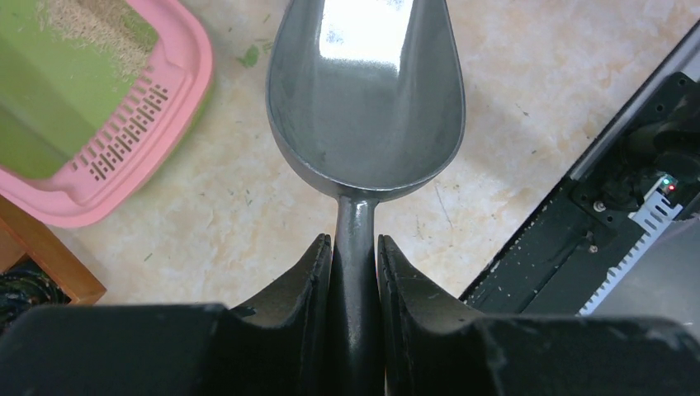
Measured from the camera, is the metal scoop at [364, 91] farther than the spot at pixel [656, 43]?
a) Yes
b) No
b
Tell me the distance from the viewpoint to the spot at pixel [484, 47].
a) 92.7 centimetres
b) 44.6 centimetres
b
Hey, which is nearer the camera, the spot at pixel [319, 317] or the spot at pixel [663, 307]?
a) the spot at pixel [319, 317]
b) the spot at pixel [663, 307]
a
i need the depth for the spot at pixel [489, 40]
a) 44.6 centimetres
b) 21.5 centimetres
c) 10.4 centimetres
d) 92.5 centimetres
a
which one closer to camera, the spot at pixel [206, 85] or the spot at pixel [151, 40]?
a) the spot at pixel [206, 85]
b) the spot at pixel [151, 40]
a
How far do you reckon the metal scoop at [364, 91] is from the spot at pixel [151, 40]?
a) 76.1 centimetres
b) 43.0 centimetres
b
